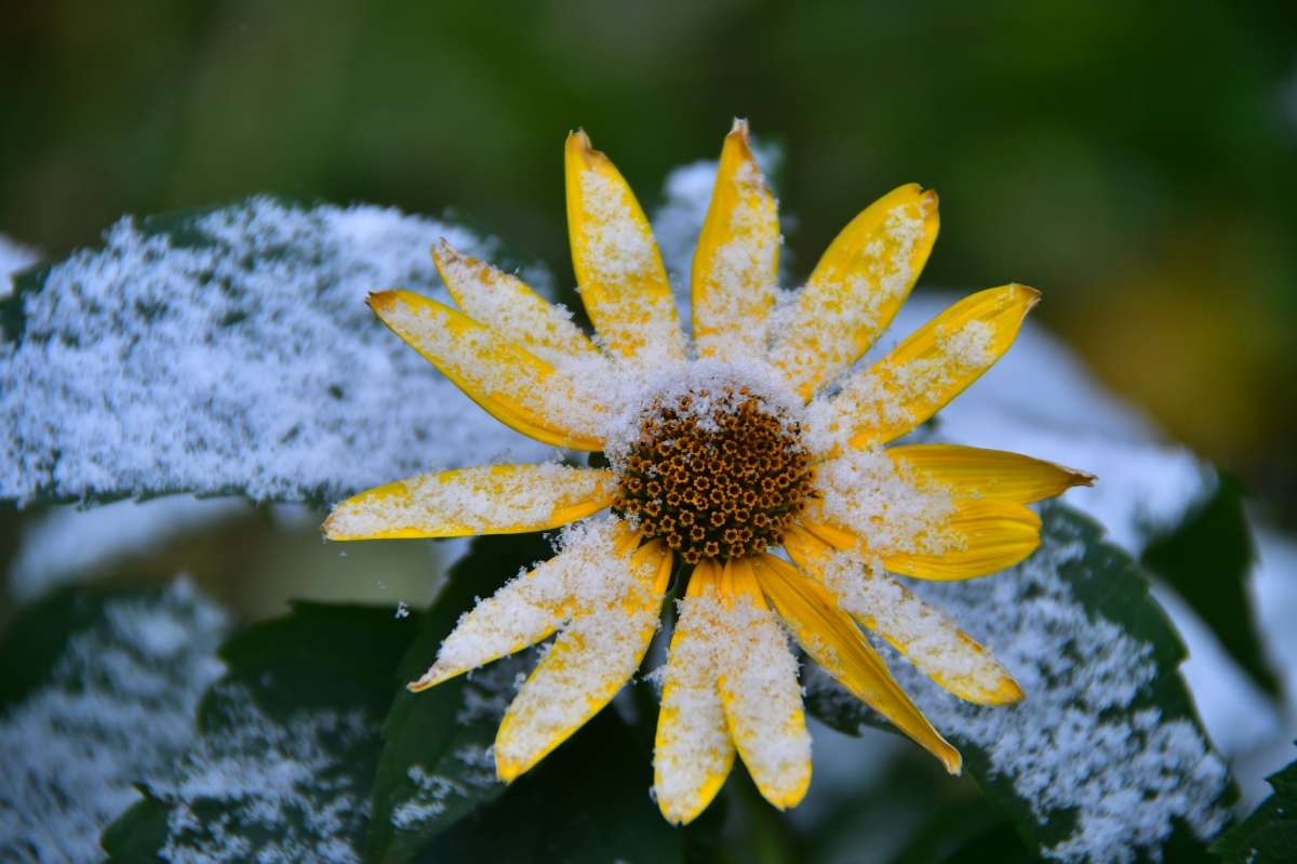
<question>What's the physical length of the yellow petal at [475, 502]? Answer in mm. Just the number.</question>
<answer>27</answer>
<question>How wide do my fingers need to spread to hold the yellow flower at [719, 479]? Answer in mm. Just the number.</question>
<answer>66</answer>
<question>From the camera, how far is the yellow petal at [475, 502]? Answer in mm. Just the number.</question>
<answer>108</answer>
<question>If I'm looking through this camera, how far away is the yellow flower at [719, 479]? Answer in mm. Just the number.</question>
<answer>118</answer>
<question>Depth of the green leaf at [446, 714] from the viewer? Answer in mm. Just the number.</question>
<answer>111</answer>
